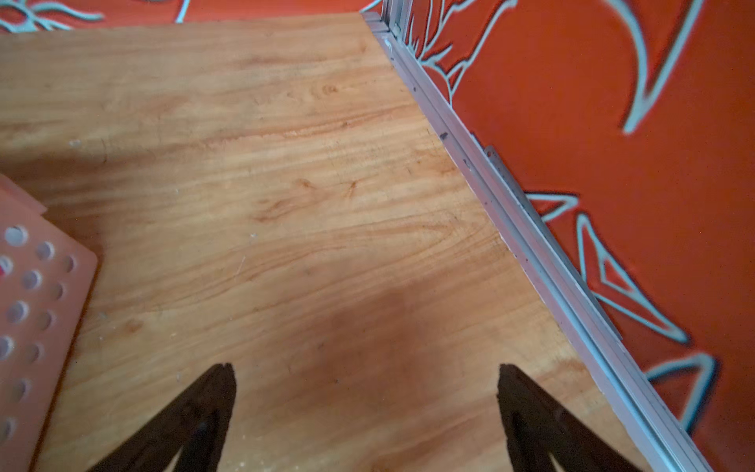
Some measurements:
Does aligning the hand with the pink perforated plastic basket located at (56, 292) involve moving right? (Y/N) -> N
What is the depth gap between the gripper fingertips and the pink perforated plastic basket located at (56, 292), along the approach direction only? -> about 5.0 centimeters
